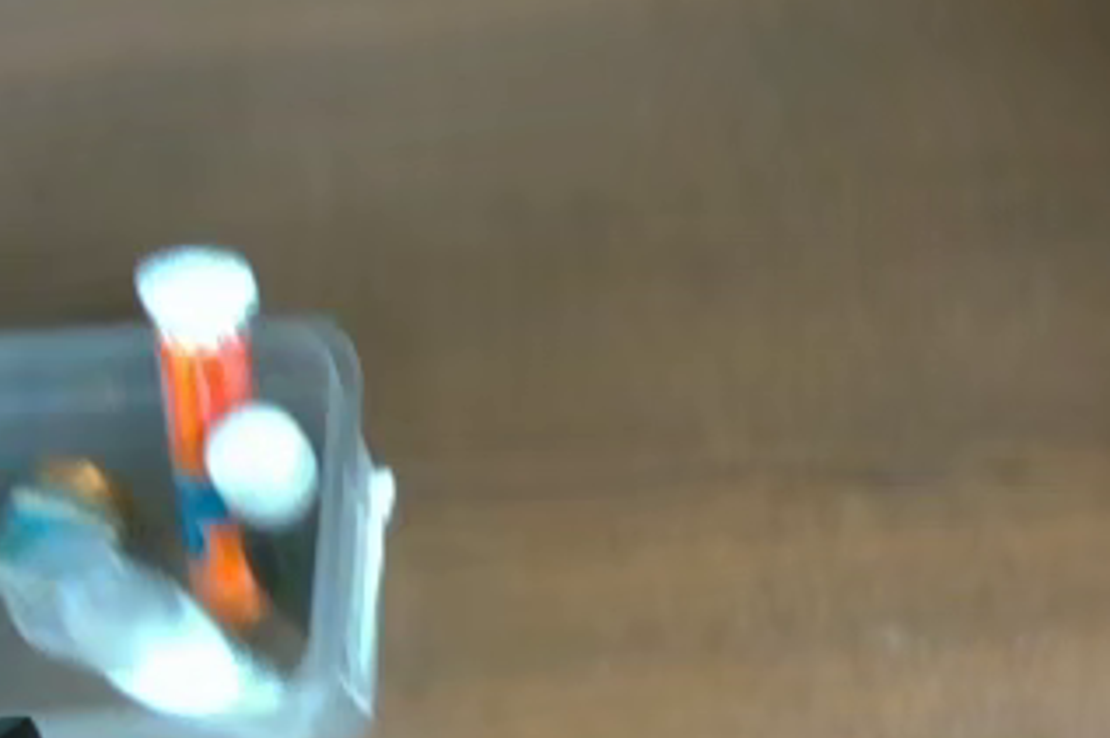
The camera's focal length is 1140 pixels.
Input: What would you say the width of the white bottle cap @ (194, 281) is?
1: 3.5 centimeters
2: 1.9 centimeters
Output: 1: 3.5 centimeters
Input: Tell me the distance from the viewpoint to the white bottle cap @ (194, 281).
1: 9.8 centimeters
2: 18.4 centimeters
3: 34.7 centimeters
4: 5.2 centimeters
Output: 3: 34.7 centimeters
